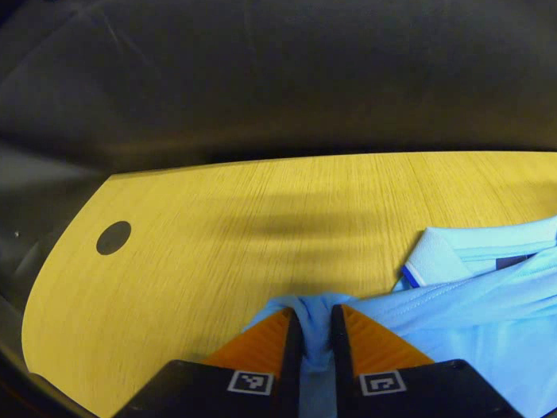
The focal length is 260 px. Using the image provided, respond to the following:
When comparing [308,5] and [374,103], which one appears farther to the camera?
[374,103]

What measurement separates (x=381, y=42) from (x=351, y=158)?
14.9cm

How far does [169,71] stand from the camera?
0.189 meters

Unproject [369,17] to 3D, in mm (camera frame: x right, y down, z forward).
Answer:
(60, -160, 126)

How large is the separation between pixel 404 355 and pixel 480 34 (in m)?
0.258

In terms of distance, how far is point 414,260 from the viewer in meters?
0.153

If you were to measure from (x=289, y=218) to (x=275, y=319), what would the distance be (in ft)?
0.377

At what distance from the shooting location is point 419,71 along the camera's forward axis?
15.9 centimetres

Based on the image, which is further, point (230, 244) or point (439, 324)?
point (230, 244)

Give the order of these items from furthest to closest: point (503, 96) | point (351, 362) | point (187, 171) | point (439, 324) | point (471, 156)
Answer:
point (187, 171), point (471, 156), point (503, 96), point (439, 324), point (351, 362)

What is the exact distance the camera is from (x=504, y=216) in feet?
0.521

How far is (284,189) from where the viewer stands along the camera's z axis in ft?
0.835

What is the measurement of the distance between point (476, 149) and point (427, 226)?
0.499ft

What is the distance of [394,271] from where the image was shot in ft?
0.529

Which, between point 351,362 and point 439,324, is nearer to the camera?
point 351,362

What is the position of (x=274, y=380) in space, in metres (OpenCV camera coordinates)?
(-0.004, 0.065, 0.067)

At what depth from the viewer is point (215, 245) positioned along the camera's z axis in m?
0.218

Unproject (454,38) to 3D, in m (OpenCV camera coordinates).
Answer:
(0.134, -0.155, 0.121)

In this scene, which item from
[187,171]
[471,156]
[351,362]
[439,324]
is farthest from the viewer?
[187,171]

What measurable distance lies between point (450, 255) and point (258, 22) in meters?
0.243

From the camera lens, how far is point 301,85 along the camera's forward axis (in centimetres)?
19.2

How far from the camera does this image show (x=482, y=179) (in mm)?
195

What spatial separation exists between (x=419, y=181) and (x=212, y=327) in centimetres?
23.2
